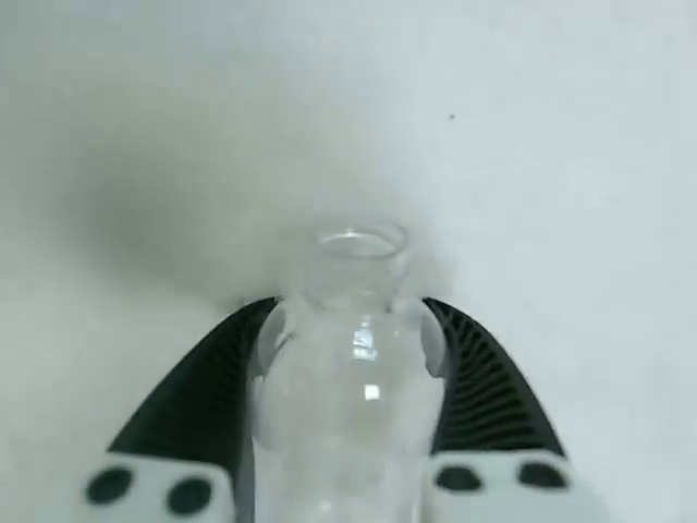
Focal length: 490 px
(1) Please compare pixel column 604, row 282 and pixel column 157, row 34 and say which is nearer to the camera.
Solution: pixel column 157, row 34
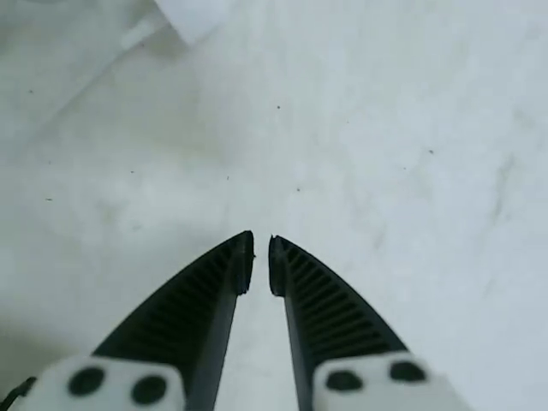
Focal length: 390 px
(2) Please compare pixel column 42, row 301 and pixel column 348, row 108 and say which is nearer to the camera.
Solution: pixel column 348, row 108
